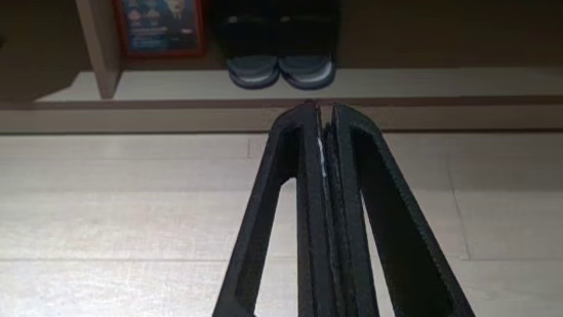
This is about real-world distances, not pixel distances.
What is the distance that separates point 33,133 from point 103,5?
25.4cm

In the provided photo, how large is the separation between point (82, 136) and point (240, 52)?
0.29m

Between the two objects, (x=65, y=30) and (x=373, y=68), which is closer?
(x=373, y=68)

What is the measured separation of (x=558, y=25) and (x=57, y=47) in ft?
2.82

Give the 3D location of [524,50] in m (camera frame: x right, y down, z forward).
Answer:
(0.400, -0.179, 1.106)

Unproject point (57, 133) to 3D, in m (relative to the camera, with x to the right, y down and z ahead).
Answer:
(-0.366, -0.041, 1.079)

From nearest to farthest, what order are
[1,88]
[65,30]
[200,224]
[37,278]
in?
[37,278]
[200,224]
[1,88]
[65,30]

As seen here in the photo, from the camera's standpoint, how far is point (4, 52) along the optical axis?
3.677ft

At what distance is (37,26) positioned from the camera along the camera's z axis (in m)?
1.17

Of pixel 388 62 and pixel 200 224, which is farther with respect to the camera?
pixel 388 62

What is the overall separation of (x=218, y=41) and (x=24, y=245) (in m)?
0.45

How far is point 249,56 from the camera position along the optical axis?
1.06m

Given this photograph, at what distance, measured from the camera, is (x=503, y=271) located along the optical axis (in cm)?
89.2

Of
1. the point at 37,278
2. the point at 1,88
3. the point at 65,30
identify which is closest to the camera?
the point at 37,278

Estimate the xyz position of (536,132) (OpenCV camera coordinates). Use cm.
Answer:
(40.7, -4.2, 107.3)

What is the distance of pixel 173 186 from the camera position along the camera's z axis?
100.5 centimetres

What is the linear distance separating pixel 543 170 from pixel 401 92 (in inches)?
9.56

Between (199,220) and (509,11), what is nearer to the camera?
(199,220)

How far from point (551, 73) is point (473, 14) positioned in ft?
0.61

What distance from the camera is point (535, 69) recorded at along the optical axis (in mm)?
1073

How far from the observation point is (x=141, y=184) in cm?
100.5

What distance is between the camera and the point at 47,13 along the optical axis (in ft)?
3.92

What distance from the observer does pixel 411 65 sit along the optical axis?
3.566 feet
